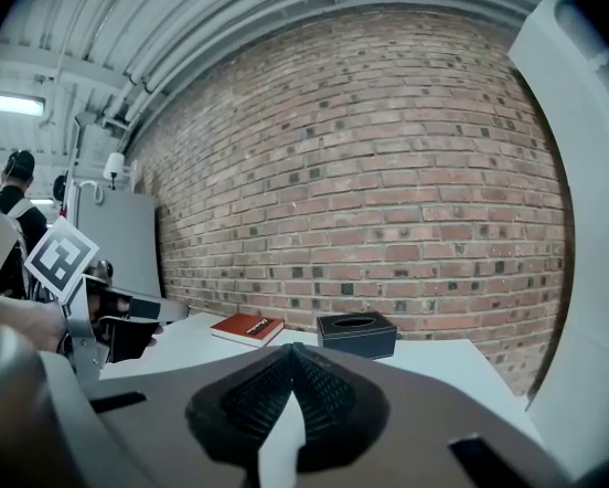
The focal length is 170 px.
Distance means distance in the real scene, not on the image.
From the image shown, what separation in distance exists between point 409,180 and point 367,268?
309 mm

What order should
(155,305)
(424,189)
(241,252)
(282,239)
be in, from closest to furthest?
(155,305) → (424,189) → (282,239) → (241,252)

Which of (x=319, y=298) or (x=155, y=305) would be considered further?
(x=319, y=298)

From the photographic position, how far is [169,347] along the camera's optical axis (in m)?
0.417

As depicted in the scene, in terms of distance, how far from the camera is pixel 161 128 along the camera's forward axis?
99.8 cm

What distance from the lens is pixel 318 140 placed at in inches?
22.15

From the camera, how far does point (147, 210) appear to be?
0.796m

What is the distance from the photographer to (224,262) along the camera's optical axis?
712 millimetres

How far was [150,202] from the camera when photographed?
2.685ft

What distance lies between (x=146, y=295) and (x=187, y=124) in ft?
4.191

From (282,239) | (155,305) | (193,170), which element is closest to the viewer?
(155,305)

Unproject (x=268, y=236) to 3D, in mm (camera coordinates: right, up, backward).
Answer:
(-137, 28, -631)

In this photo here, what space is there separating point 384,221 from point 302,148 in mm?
389

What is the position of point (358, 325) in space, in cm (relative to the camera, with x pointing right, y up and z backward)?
(15.0, -22.1, -41.8)

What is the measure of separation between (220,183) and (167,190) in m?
0.555

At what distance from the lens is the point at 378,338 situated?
0.370 m

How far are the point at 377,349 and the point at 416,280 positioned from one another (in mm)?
240

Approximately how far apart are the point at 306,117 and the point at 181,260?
0.967 meters

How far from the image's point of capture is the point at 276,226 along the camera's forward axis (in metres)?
0.619

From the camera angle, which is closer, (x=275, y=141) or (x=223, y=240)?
(x=275, y=141)

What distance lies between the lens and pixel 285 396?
0.085 m

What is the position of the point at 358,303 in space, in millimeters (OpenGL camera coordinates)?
(179, -193, -518)

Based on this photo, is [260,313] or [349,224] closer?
[349,224]
